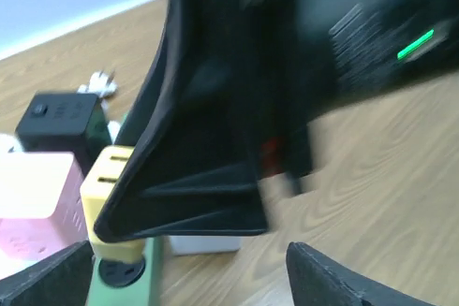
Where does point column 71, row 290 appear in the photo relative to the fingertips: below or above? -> below
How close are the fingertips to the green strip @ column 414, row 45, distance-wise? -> 10.9 cm
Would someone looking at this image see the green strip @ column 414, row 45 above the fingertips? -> yes
